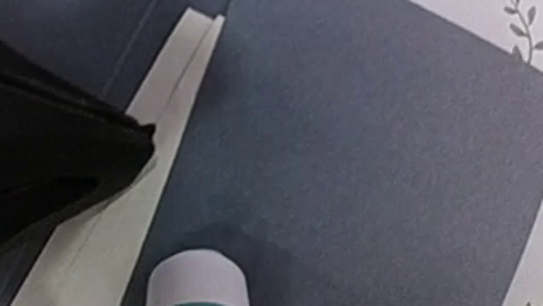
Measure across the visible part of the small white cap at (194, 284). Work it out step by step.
Actual size ≈ 2.0 cm
Endpoints: (148, 286), (247, 282)
Apparent size = √((247 − 148)² + (286 − 282)²) = 99 px
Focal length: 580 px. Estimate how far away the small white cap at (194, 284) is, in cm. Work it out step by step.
Depth = focal length × actual size ÷ apparent size = 580 × 2.0 ÷ 99 = 11.7 cm
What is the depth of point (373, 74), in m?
0.137
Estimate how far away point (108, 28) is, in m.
0.143
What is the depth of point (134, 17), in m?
0.144
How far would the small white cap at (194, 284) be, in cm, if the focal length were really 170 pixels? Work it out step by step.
Depth = focal length × actual size ÷ apparent size = 170 × 2.0 ÷ 99 = 3.4 cm
